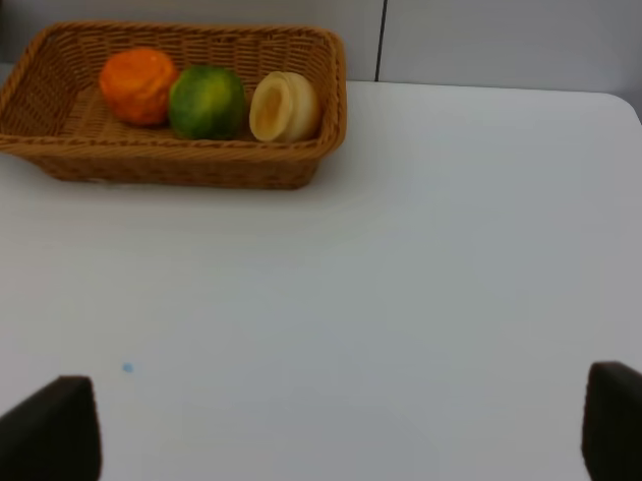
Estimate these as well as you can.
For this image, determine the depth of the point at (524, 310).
around 46.3 cm
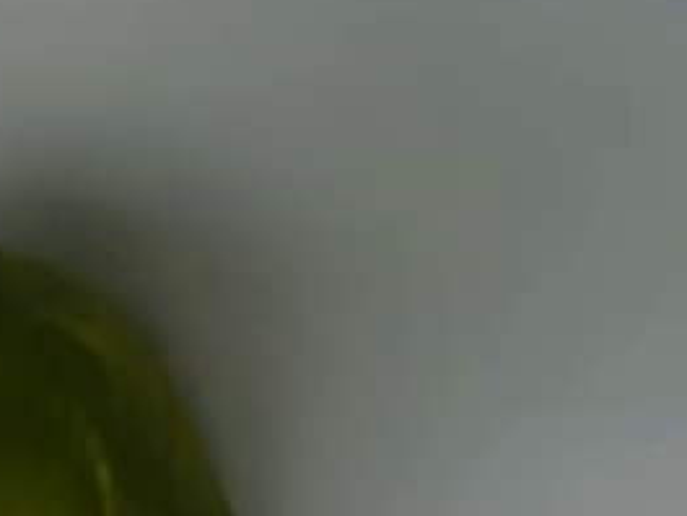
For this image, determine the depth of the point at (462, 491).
around 22.8 cm
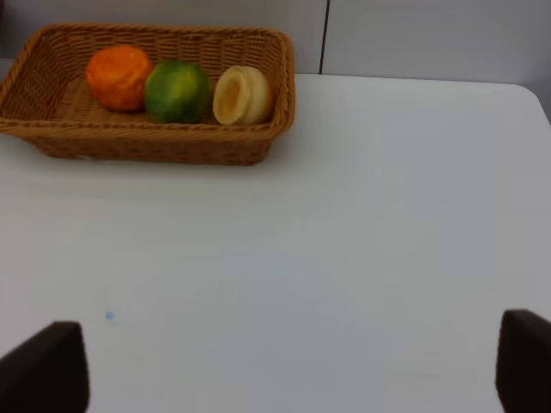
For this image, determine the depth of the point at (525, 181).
around 54.2 cm
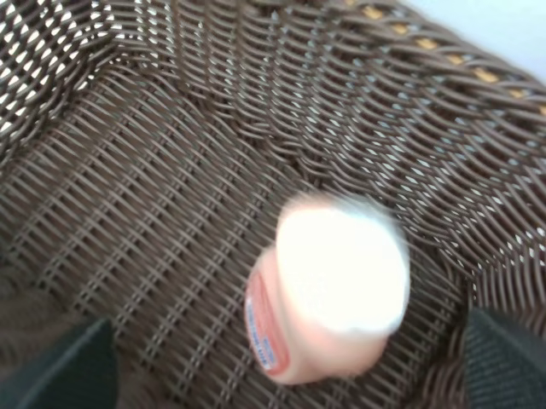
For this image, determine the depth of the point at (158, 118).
around 28.0 cm
